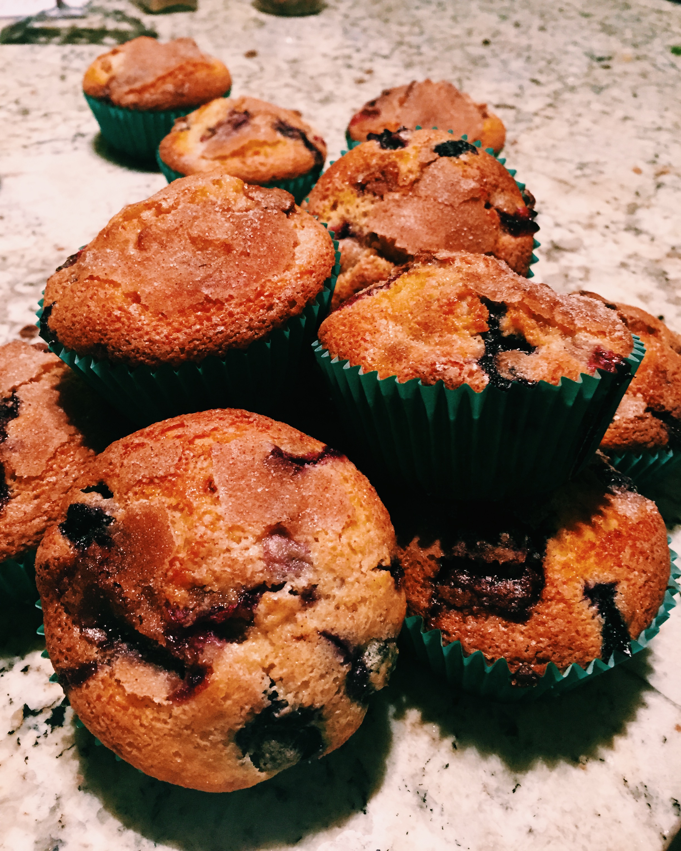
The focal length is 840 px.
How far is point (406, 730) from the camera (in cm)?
19.3
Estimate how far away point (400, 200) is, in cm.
22.3
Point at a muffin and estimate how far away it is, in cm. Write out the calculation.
Location: (221, 599)
Edges: (208, 791), (236, 410)
Size in pixels = sqrt((236 - 208)**2 + (791 - 410)**2) = 382 px
Actual size ~ 7.5 cm
Depth = focal length * actual size / size in pixels = 840 * 7.5 / 382 = 16.5 cm
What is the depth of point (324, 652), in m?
0.162
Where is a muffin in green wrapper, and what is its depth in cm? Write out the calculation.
Location: (476, 377)
Edges: (317, 359), (621, 392)
Size in pixels = sqrt((621 - 317)**2 + (392 - 359)**2) = 306 px
Actual size ~ 6.8 cm
Depth = focal length * actual size / size in pixels = 840 * 6.8 / 306 = 18.7 cm
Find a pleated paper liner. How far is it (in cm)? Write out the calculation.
Location: (477, 429)
Edges: (346, 424), (604, 431)
Size in pixels = sqrt((604 - 346)**2 + (431 - 424)**2) = 258 px
Actual size ~ 5.7 cm
Depth = focal length * actual size / size in pixels = 840 * 5.7 / 258 = 18.6 cm
